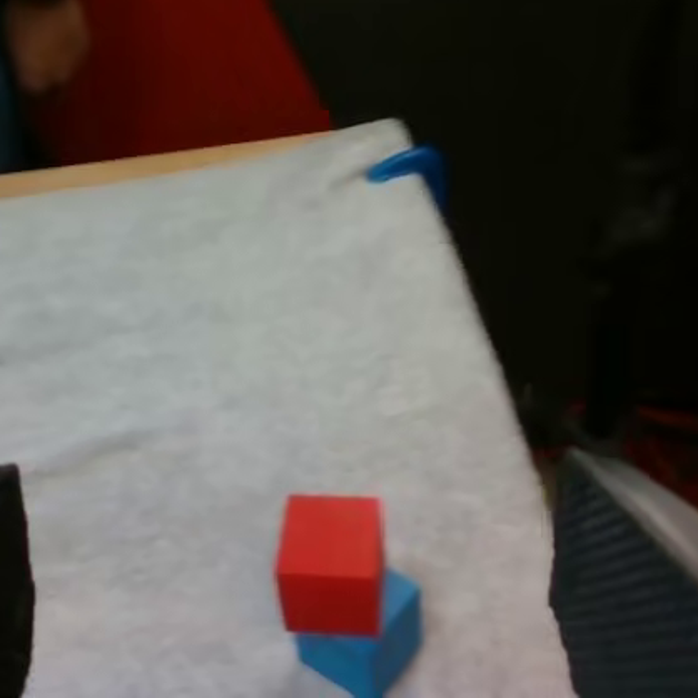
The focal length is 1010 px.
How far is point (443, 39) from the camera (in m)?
1.070
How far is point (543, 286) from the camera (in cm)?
126.7
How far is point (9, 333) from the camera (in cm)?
65.3
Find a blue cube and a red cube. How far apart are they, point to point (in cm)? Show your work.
Blue cube: at (364, 665), depth ≈ 41.0 cm
Red cube: at (331, 551), depth ≈ 39.8 cm
Gap in the image plane ≈ 5.0 cm
Depth gap = 41.0 - 39.8 = 1.2 cm
Distance = √(gap in the image plane² + depth gap²) = √(5.0² + 1.2²) = 5.1 cm
